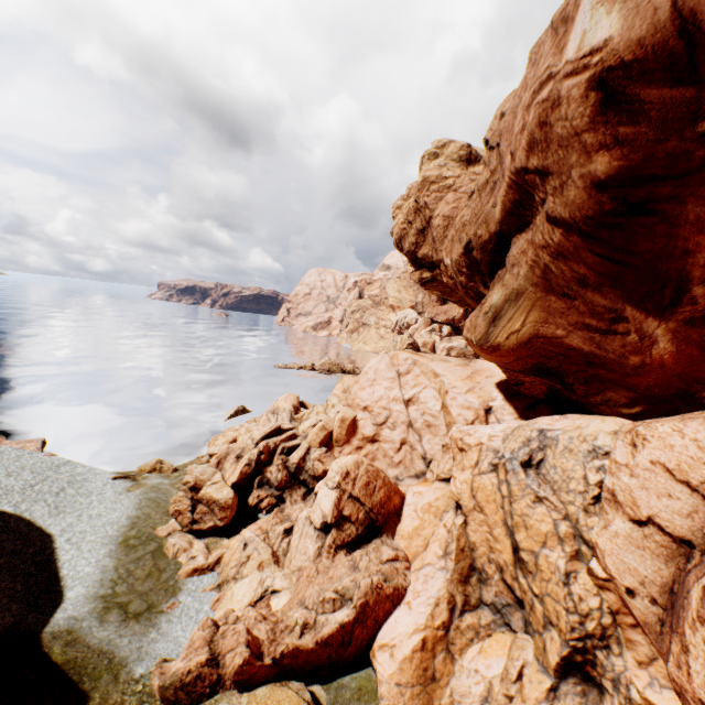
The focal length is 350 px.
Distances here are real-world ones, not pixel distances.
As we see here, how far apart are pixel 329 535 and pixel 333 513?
0.87 m

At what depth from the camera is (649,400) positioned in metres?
10.7

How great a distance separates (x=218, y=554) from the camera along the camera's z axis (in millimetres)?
16531

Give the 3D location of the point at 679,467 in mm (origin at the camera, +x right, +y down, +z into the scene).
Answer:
(8216, 2896, 8867)

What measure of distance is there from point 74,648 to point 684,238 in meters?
20.9

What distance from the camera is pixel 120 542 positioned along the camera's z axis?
16.6m

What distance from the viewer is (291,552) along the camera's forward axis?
1595 cm

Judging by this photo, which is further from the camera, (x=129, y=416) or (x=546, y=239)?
(x=129, y=416)

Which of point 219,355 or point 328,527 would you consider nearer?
point 328,527

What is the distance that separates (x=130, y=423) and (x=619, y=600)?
36323mm

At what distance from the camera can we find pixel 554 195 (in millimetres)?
9875

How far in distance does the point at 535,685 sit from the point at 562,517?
199 inches

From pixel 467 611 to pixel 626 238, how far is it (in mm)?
13436

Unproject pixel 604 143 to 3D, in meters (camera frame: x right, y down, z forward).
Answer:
(5.87, -4.87, 8.23)

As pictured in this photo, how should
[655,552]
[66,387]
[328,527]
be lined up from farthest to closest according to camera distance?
1. [66,387]
2. [328,527]
3. [655,552]

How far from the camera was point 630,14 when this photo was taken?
7.21 metres

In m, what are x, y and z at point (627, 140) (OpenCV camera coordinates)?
(6.19, -4.78, 7.95)

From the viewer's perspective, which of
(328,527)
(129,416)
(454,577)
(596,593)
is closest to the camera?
(596,593)

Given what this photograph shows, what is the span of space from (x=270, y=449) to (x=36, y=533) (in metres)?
11.1

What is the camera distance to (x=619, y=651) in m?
9.65

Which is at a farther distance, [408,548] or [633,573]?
[408,548]

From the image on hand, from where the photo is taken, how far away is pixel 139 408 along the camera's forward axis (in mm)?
36812

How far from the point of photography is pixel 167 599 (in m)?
14.3
